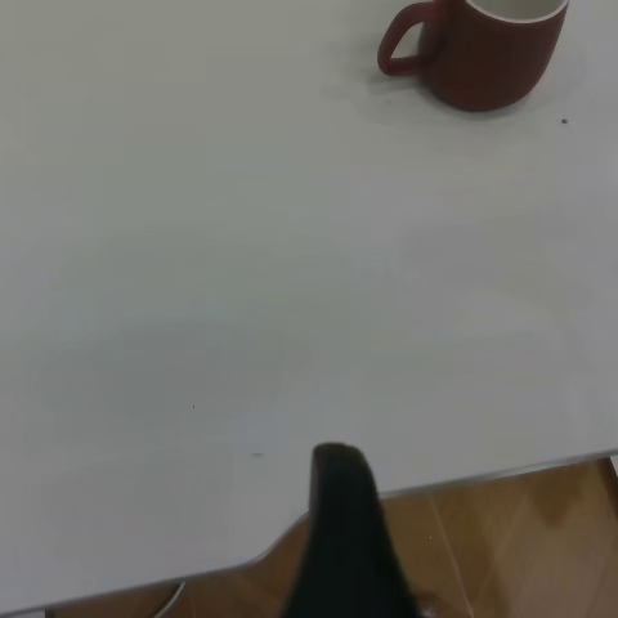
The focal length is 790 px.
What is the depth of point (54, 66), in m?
0.611
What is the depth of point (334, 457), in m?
0.120
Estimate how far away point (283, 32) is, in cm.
62.5
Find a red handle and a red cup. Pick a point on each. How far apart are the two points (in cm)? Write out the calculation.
Red handle: at (390, 65), depth ≈ 59.4 cm
Red cup: at (484, 50), depth ≈ 54.1 cm
Gap in the image plane ≈ 5.2 cm
Depth gap = 59.4 - 54.1 = 5.3 cm
Total distance = sqrt(gap in the image plane^2 + depth gap^2) = sqrt(5.2^2 + 5.3^2) = 7.4 cm
